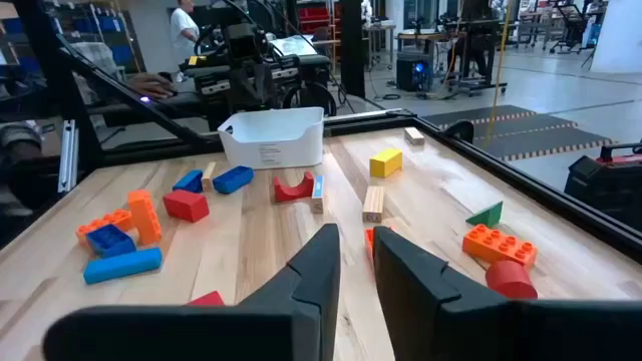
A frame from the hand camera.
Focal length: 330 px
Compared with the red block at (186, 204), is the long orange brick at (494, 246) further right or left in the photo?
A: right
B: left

A

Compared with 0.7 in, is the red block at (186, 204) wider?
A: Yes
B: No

A

